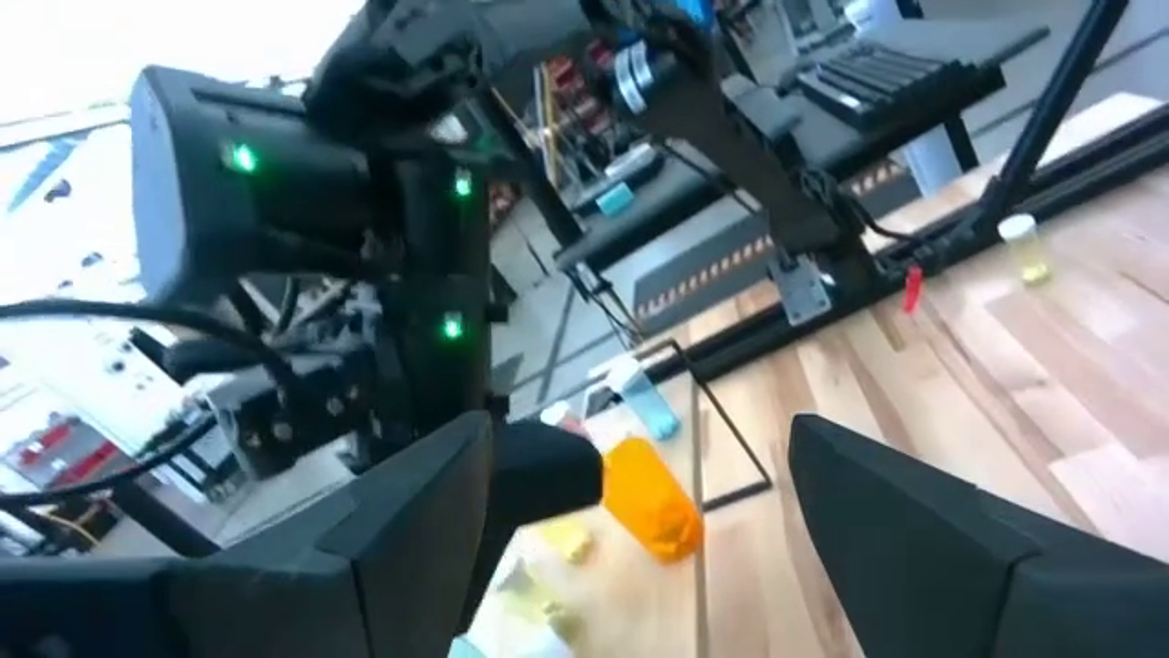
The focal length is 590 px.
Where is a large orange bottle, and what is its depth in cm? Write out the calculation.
Location: (647, 501)
Edges: (610, 452), (686, 555)
Size in pixels = √((686 - 610)² + (555 - 452)²) = 128 px
True size ≈ 7.3 cm
Depth = focal length × true size / size in pixels = 590 × 7.3 / 128 = 33.6 cm
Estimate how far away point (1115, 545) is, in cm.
6.2
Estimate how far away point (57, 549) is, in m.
2.406
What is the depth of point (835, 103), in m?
0.955
